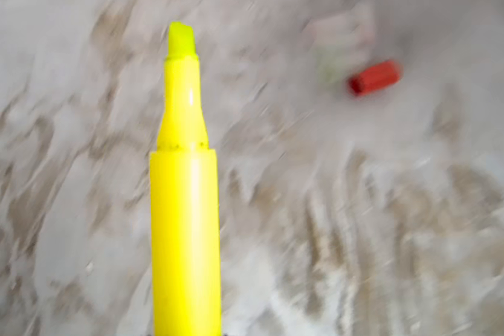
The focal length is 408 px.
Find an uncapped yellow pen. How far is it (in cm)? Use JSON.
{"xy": [184, 224], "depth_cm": 8.4}
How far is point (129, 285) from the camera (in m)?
0.208
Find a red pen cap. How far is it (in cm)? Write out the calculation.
Position in the image: (373, 78)
Endpoints: (350, 89), (400, 67)
Apparent size = √((400 - 350)² + (89 - 67)²) = 55 px
Real size ≈ 4.2 cm
Distance from the camera = focal length · real size / apparent size = 408 · 4.2 / 55 = 31.2 cm
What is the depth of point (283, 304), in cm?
22.3
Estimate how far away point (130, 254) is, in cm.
21.5
